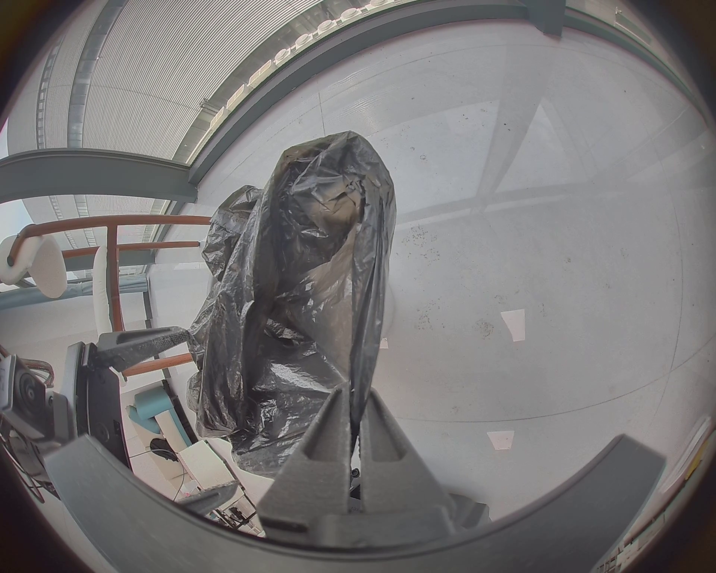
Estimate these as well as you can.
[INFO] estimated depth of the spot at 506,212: 25.3cm
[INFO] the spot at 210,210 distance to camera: 66.5cm
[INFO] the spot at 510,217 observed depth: 25.1cm
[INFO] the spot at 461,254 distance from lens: 29.6cm
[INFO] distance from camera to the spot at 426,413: 35.4cm
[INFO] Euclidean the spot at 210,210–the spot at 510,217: 98.1cm
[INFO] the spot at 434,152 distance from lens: 28.9cm
